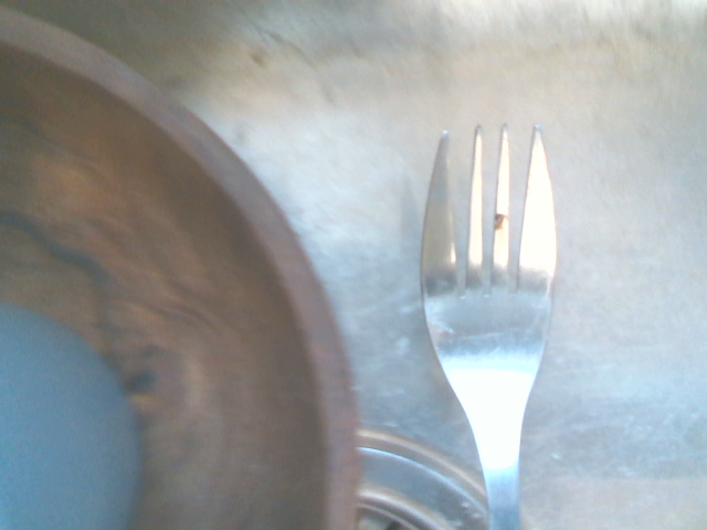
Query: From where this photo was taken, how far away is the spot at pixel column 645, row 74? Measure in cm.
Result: Looks like 18.3 cm.
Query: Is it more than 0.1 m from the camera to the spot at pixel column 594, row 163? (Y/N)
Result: Y.
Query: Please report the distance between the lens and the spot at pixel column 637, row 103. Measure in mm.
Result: I'd estimate 182 mm.
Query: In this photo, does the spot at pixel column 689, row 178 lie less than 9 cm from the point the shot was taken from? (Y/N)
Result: N.
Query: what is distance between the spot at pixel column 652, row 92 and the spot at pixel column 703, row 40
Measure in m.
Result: 0.020 m
